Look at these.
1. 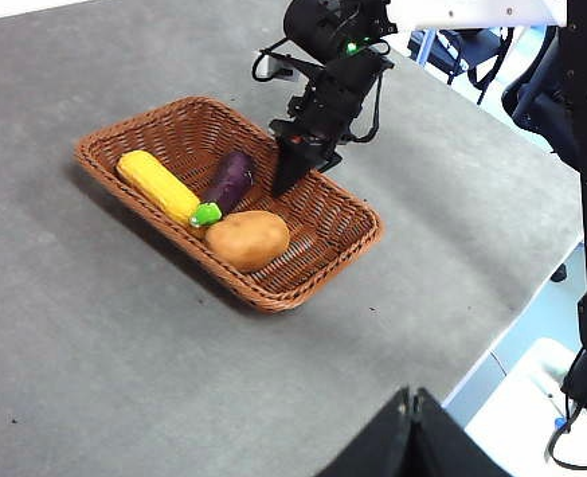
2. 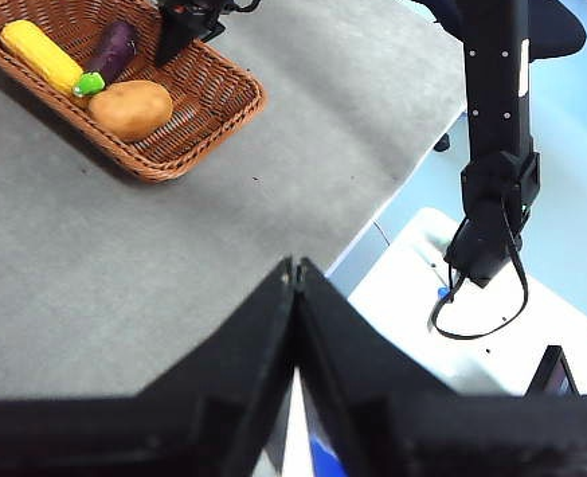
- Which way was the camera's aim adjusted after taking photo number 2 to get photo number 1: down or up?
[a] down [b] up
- b
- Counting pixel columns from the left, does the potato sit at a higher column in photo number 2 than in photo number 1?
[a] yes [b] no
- b
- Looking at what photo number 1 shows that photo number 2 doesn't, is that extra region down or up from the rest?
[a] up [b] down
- a
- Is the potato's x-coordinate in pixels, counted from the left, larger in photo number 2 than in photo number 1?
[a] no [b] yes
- a
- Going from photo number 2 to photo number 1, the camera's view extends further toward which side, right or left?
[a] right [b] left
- b
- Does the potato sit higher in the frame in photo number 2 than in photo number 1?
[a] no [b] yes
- b
